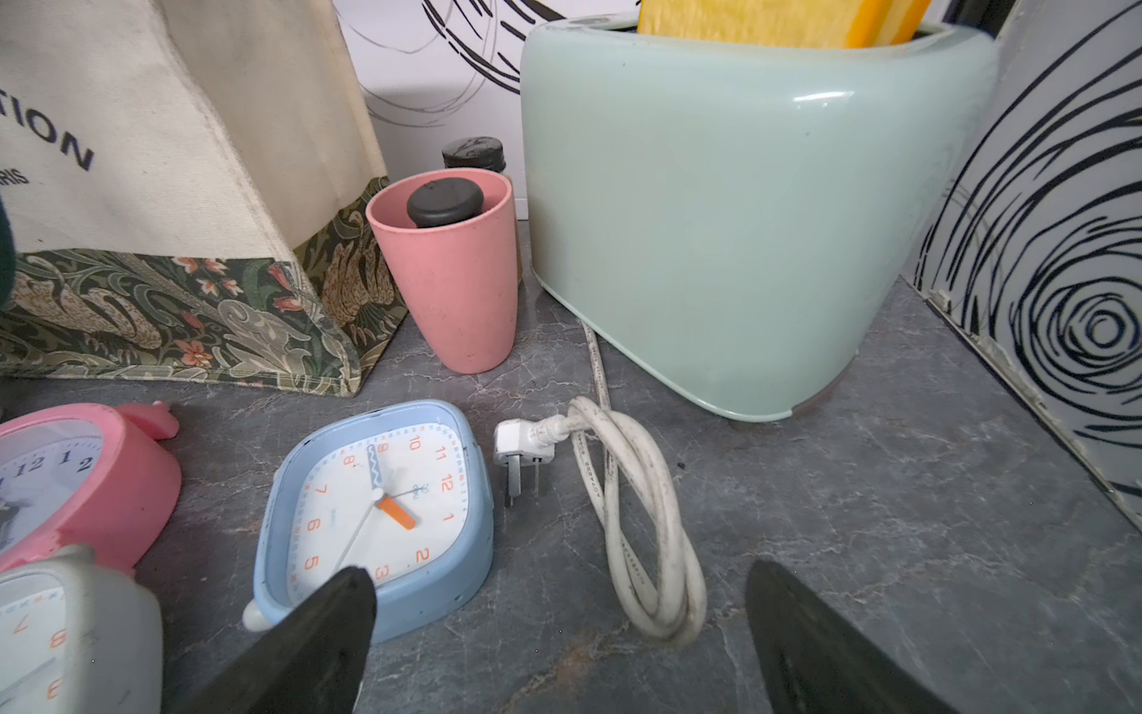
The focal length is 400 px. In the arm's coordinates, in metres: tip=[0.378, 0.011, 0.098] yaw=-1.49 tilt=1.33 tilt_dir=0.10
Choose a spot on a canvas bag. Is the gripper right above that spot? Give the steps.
Canvas bag: at (192, 167)
Where the gripper would land: (572, 687)
Offset right in the image ≈ -0.168 m
Offset up in the image ≈ 0.149 m
Image right, in the arm's axes = (cos(yaw), sin(yaw)) = (cos(-1.49), sin(-1.49)) = (0.081, -0.997)
Image up, in the arm's axes = (-sin(yaw), cos(yaw)) = (0.997, 0.081)
Move = offset right × image right + offset up × image up = -0.168 × (0.081, -0.997) + 0.149 × (0.997, 0.081) = (0.135, 0.180) m
Target = tip + move = (0.378, 0.011) + (0.135, 0.180) = (0.513, 0.191) m
Length of the move = √(0.135² + 0.180²) = 0.225 m
Lined up (within 0.02 m)? 0.225 ≥ 0.02, so no
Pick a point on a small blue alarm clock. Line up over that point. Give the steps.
Small blue alarm clock: at (382, 492)
Where the gripper would land: (572, 687)
Offset right in the image ≈ -0.084 m
Offset up in the image ≈ 0.060 m
Image right, in the arm's axes = (cos(yaw), sin(yaw)) = (cos(-1.49), sin(-1.49)) = (0.081, -0.997)
Image up, in the arm's axes = (-sin(yaw), cos(yaw)) = (0.997, 0.081)
Move = offset right × image right + offset up × image up = -0.084 × (0.081, -0.997) + 0.060 × (0.997, 0.081) = (0.053, 0.089) m
Target = tip + move = (0.378, 0.011) + (0.053, 0.089) = (0.431, 0.100) m
Length of the move = √(0.053² + 0.089²) = 0.104 m
Lined up before moving (within 0.02 m)? 0.104 ≥ 0.02, so no
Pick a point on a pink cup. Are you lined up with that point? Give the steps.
Pink cup: at (449, 263)
Where the gripper would land: (572, 687)
Offset right in the image ≈ -0.059 m
Offset up in the image ≈ 0.144 m
Image right, in the arm's axes = (cos(yaw), sin(yaw)) = (cos(-1.49), sin(-1.49)) = (0.081, -0.997)
Image up, in the arm's axes = (-sin(yaw), cos(yaw)) = (0.997, 0.081)
Move = offset right × image right + offset up × image up = -0.059 × (0.081, -0.997) + 0.144 × (0.997, 0.081) = (0.139, 0.070) m
Target = tip + move = (0.378, 0.011) + (0.139, 0.070) = (0.517, 0.081) m
Length of the move = √(0.139² + 0.070²) = 0.156 m
Lined up (within 0.02 m)? 0.156 ≥ 0.02, so no
